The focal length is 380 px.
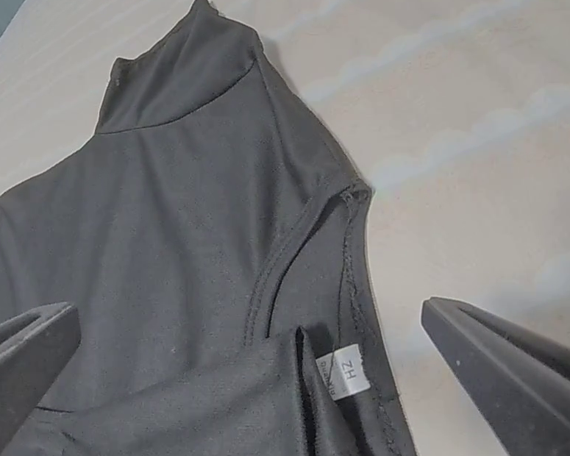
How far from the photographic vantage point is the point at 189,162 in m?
0.255

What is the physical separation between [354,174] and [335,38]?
0.373 ft

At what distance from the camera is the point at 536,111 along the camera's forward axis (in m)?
0.165

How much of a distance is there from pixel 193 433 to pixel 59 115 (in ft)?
1.283

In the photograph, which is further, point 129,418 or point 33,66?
point 33,66

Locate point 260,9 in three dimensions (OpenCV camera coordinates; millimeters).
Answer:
(-18, -189, 295)

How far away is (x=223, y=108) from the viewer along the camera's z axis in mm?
258

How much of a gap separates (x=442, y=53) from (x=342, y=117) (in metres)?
0.071

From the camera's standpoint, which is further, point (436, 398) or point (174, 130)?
point (174, 130)

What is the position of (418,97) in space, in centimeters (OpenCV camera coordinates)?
(7.6, -6.9, 19.9)

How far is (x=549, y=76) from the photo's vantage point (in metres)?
0.166

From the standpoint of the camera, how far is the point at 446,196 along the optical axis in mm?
176

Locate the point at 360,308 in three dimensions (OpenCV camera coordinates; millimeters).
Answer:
(34, 37, 176)

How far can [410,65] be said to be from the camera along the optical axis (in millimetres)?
208

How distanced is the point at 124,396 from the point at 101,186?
16.5 cm

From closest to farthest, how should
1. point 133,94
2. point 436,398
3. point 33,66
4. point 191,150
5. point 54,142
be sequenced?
1. point 436,398
2. point 191,150
3. point 133,94
4. point 54,142
5. point 33,66

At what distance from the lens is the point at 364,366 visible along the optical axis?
0.165 m

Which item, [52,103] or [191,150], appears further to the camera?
[52,103]

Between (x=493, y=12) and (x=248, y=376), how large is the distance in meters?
0.241

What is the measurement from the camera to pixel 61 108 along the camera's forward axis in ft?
1.328

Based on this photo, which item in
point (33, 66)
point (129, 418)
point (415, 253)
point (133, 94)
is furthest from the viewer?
point (33, 66)

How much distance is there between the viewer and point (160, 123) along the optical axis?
28.6cm

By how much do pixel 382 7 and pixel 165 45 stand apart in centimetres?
20.7
